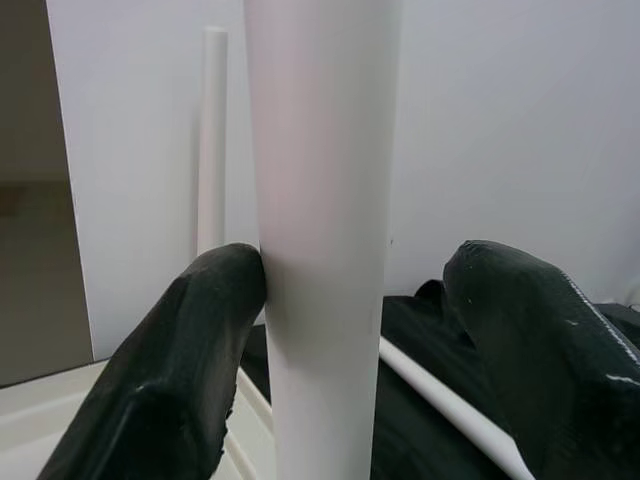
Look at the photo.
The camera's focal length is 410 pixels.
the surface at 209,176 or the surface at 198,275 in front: the surface at 198,275
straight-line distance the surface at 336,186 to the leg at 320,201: 5 mm
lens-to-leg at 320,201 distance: 88 mm
